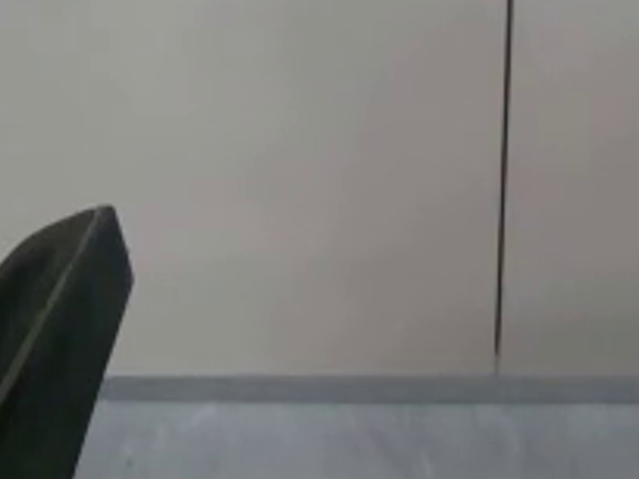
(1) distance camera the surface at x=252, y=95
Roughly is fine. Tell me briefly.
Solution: Relative to the camera, the surface at x=252, y=95 sits at a depth of 54 cm.
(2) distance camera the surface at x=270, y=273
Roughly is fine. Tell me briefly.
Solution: Relative to the camera, the surface at x=270, y=273 sits at a depth of 64 cm.
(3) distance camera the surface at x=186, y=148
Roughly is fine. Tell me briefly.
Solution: Relative to the camera, the surface at x=186, y=148 sits at a depth of 57 cm.
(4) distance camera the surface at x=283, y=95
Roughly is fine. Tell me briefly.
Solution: Relative to the camera, the surface at x=283, y=95 sits at a depth of 54 cm.
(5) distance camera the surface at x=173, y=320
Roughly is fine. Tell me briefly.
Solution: Relative to the camera, the surface at x=173, y=320 sits at a depth of 68 cm.
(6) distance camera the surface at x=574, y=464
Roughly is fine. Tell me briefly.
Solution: Relative to the camera, the surface at x=574, y=464 sits at a depth of 77 cm.
